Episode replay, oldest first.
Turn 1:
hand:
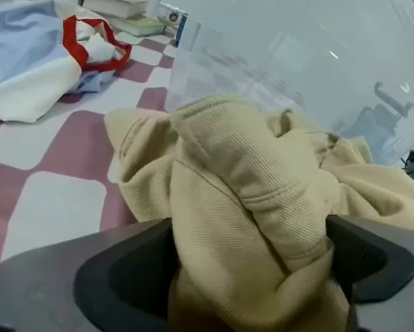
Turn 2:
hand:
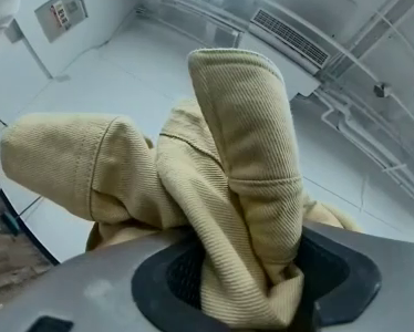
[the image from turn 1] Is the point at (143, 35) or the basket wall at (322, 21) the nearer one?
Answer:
the basket wall at (322, 21)
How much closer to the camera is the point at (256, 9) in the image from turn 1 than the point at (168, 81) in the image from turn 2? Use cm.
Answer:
177.9 centimetres
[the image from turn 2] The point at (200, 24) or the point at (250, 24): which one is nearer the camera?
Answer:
the point at (250, 24)
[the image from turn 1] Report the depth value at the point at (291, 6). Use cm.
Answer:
10.3 centimetres
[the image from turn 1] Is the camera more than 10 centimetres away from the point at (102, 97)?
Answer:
yes
